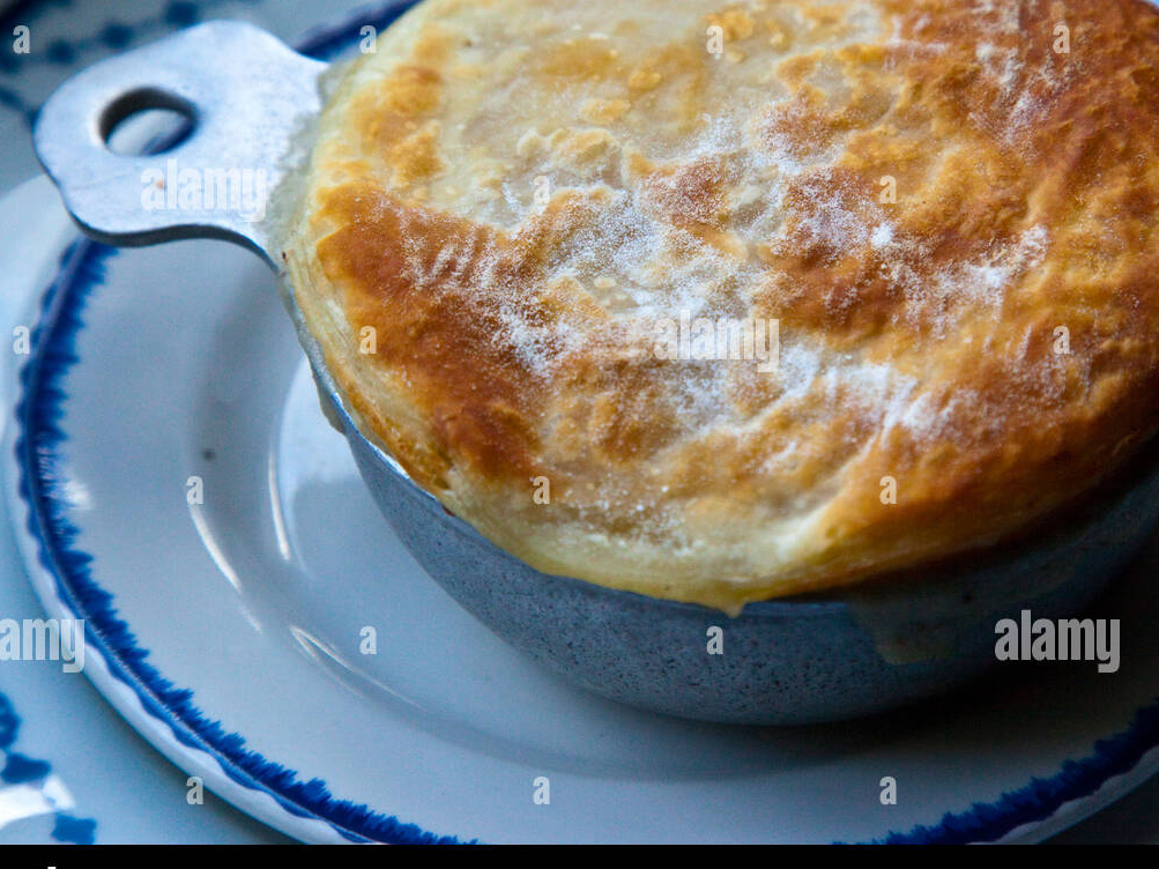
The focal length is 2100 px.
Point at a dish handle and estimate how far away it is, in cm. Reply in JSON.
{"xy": [214, 147], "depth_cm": 29.3}
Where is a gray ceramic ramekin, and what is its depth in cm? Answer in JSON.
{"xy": [549, 608], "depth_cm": 25.8}
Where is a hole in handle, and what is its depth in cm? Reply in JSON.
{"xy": [146, 123], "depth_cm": 35.0}
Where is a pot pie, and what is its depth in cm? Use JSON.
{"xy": [771, 246], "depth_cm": 26.4}
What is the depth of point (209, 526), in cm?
30.3
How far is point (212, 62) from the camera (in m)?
0.305
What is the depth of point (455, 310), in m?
0.259
